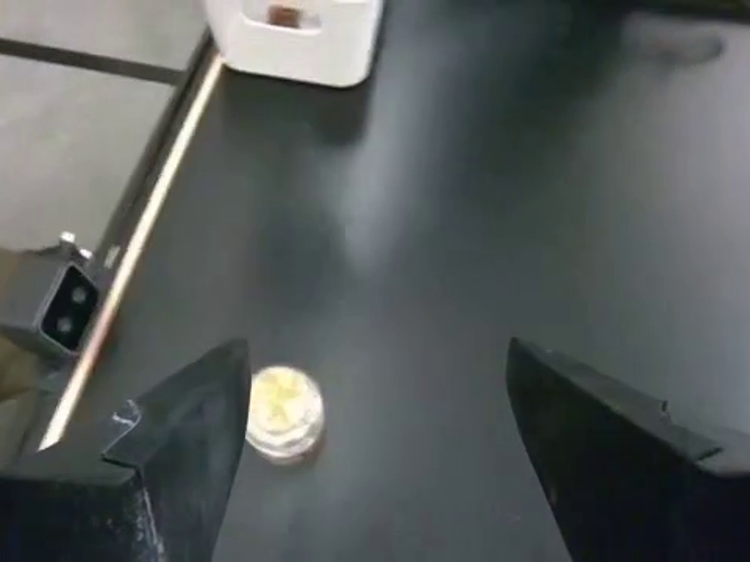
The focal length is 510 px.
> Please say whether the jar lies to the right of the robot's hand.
Nope.
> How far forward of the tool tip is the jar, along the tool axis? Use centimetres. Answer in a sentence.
The approach depth from the fingertips to the jar is about 10 cm.
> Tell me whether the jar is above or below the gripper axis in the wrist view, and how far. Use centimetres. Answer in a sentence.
In the eye-in-hand camera, the up/down gap between the gripper's aim and the jar is 8 cm down.
